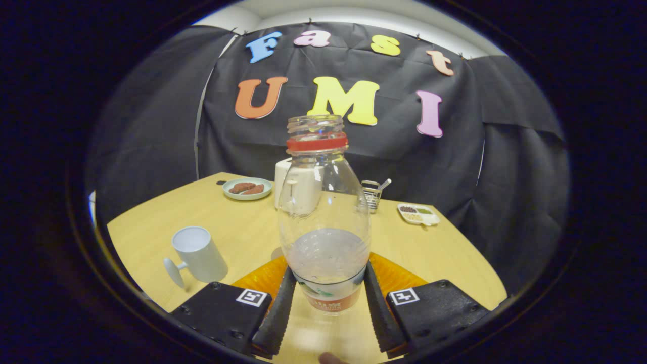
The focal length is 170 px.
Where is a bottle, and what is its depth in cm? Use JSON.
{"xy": [324, 216], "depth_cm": 8.8}
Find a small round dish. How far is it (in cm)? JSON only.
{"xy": [245, 197], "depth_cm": 52.7}
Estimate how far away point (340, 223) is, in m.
0.090
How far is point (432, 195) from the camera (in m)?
0.760
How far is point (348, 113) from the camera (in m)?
0.721
